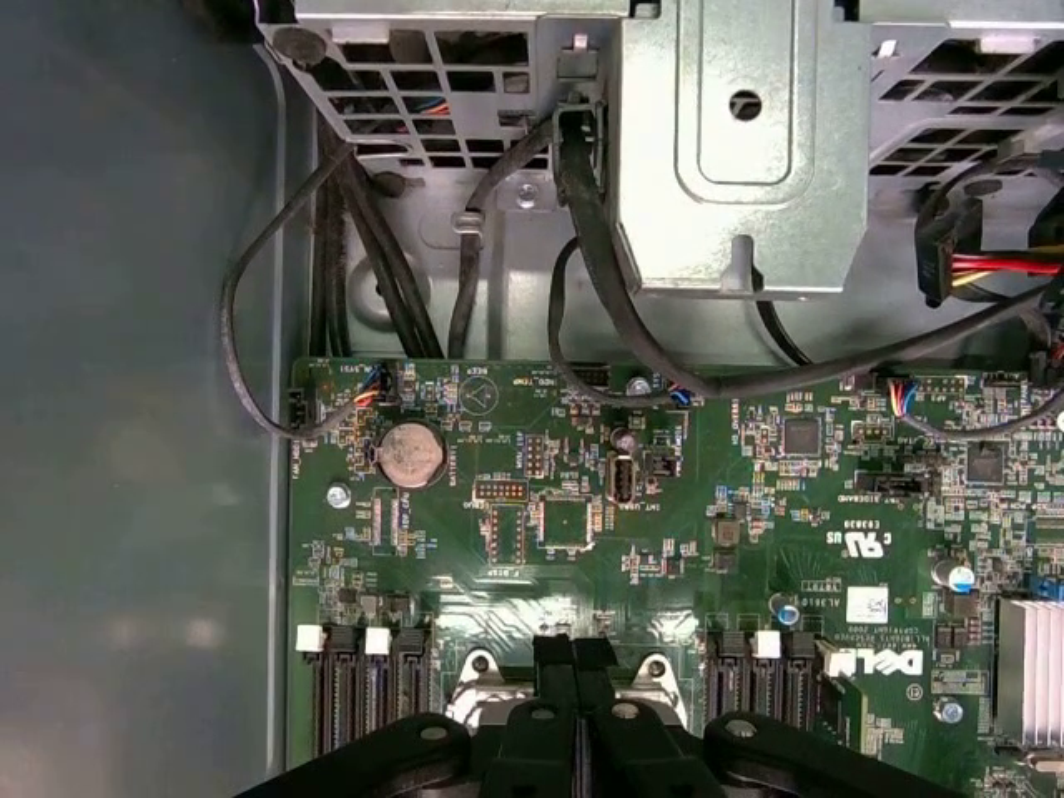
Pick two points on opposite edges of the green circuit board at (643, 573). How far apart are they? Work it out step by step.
Real size ≈ 23.3 cm
Endpoints: (290, 558), (1020, 590)
Size in pixels = √((1020 − 290)² + (590 − 558)²) = 731 px
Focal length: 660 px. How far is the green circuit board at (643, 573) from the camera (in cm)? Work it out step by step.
Distance = focal length × real size / size in pixels = 660 × 23.3 / 731 = 21.0 cm
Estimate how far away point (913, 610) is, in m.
0.207
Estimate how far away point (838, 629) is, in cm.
20.7
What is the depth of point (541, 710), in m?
0.114
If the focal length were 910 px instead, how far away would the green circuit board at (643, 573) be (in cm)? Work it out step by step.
Distance = focal length × real size / size in pixels = 910 × 23.3 / 731 = 29.0 cm
